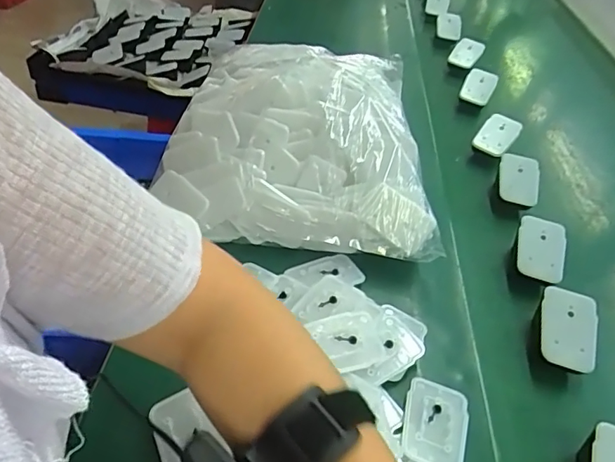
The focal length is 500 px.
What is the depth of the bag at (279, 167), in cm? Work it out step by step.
Opposite edges: (149, 189), (424, 189)
True size: about 31.0 cm
Size in pixels = 424 - 149 = 275 px
Depth = focal length * true size / size in pixels = 500 * 31.0 / 275 = 56.4 cm
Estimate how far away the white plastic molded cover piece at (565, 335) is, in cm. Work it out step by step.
Opposite edges: (570, 290), (570, 370)
True size: about 6.6 cm
Size in pixels = 370 - 290 = 80 px
Depth = focal length * true size / size in pixels = 500 * 6.6 / 80 = 41.2 cm
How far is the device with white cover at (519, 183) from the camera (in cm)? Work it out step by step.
Opposite edges: (519, 155), (519, 205)
True size: about 5.7 cm
Size in pixels = 205 - 155 = 50 px
Depth = focal length * true size / size in pixels = 500 * 5.7 / 50 = 57.0 cm
